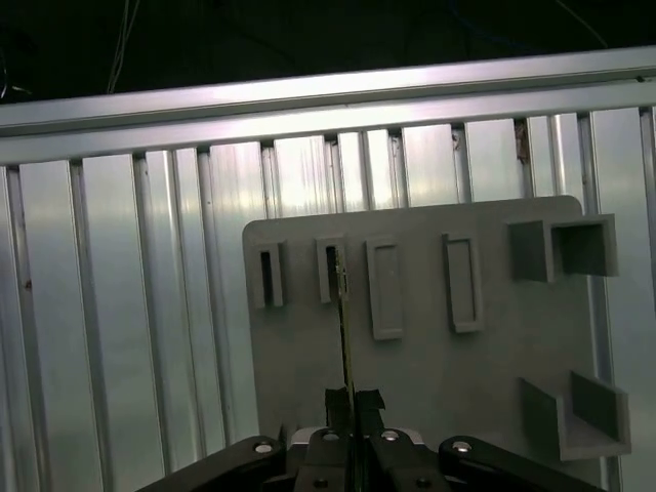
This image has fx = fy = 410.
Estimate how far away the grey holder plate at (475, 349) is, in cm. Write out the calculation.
Physical size ≈ 20.6 cm
Edge pixels: (255, 363), (590, 338)
Size in pixels = √((590 − 255)² + (363 − 338)²) = 336 px
Distance from the camera = focal length × physical size / size in pixels = 410 × 20.6 / 336 = 25.1 cm
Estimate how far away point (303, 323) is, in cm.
24.5
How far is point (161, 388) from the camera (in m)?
0.25
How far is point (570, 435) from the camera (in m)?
0.22
